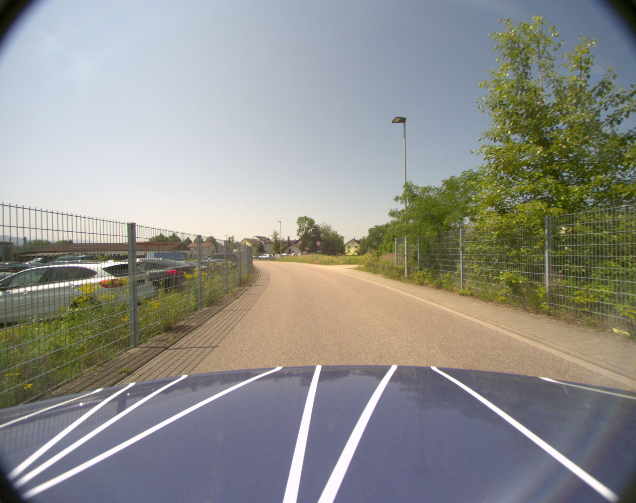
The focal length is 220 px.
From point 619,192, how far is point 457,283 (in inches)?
160

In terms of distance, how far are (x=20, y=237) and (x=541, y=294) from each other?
8351mm

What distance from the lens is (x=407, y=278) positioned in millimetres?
10227

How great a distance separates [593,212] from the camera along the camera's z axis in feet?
15.6

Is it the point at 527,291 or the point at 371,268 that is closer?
the point at 527,291

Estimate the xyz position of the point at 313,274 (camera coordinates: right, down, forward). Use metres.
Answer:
(-0.42, 1.53, 16.93)

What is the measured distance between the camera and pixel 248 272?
14344 millimetres

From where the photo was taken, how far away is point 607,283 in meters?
4.14

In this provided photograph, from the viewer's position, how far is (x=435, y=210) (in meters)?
8.89

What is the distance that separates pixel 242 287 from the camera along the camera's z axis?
1084cm

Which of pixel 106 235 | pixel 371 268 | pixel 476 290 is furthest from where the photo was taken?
pixel 371 268

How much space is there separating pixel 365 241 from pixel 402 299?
71.9 m

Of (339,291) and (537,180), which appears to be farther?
(339,291)

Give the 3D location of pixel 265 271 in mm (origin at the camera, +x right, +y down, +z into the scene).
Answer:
(-5168, 1662, 21598)

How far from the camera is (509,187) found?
22.2 feet

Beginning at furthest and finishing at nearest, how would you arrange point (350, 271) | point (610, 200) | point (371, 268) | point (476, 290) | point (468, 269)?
1. point (350, 271)
2. point (371, 268)
3. point (468, 269)
4. point (476, 290)
5. point (610, 200)

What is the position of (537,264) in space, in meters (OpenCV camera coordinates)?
(5.46, 0.27, 5.59)

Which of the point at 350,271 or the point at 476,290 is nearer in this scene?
the point at 476,290

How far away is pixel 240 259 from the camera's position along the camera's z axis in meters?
11.3

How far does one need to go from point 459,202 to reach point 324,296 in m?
6.43

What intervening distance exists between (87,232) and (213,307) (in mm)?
4546

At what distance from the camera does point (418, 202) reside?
862 centimetres

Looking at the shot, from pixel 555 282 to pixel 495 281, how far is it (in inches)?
51.0
